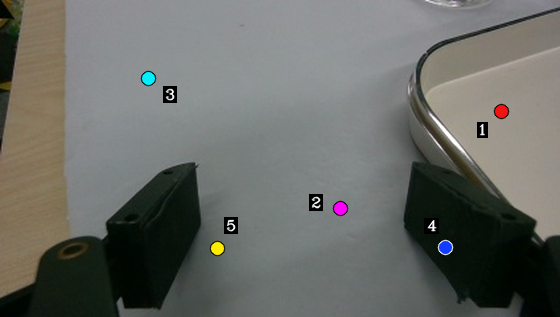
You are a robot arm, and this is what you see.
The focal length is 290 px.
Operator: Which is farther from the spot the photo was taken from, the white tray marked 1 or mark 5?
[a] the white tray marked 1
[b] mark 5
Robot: a
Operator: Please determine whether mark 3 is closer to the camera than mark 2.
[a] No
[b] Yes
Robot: a
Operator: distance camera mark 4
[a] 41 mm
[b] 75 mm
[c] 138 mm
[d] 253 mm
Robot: b
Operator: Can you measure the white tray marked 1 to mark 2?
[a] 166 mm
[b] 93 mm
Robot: b
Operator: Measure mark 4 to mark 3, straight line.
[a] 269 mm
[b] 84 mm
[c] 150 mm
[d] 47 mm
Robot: c
